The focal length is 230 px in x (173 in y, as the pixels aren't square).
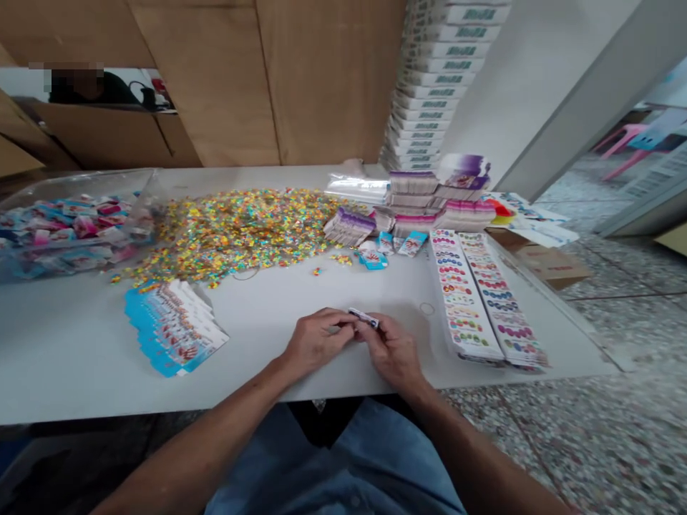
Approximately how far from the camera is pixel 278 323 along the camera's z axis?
42.3 centimetres

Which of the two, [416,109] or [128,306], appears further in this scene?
[416,109]

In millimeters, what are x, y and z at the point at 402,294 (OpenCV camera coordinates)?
(123, 105, 500)

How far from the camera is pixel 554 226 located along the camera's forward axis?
3.367 feet

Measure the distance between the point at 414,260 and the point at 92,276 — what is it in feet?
2.501

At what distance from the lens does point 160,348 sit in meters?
0.355

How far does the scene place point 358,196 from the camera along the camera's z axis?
822 millimetres

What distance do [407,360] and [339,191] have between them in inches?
28.46

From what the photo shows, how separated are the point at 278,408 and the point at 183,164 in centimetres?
128.9

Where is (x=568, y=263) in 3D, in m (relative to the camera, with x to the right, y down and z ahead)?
(1.156, 0.039, 1.290)

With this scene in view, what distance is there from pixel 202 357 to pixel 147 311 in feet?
0.550

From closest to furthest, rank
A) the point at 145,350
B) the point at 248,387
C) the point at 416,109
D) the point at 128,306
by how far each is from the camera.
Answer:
the point at 248,387 < the point at 145,350 < the point at 128,306 < the point at 416,109

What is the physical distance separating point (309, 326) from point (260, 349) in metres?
0.145

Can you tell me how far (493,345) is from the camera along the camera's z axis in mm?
371

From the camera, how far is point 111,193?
64.1 centimetres

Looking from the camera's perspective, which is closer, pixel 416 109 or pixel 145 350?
pixel 145 350

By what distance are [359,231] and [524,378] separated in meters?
0.471

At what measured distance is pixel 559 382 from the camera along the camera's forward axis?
1.025m

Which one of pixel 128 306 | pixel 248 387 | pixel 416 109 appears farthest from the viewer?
pixel 416 109

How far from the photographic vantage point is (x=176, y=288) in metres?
0.446

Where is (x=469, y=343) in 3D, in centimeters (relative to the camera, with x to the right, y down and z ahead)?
(19.3, 17.7, 37.1)

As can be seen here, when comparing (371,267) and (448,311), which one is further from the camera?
(371,267)

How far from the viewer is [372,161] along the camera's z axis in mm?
1129
